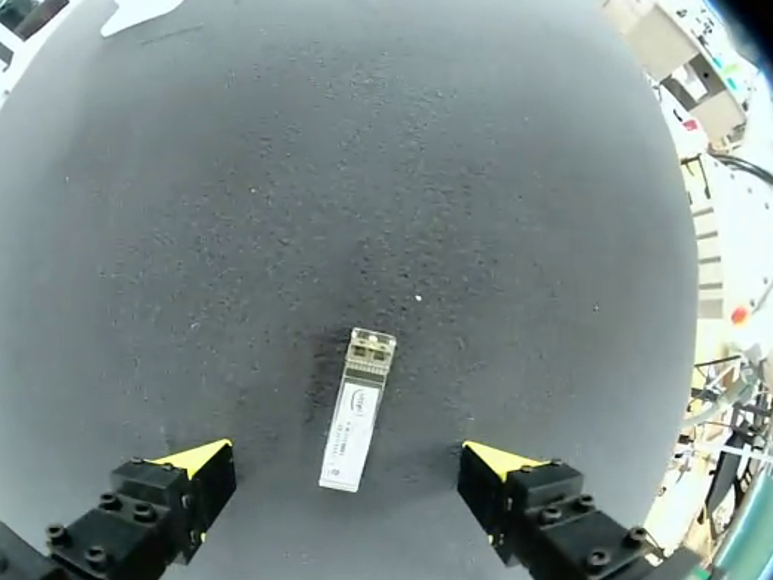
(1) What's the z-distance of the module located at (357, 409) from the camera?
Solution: 9.5 centimetres
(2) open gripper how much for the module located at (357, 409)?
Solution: 1.3 centimetres
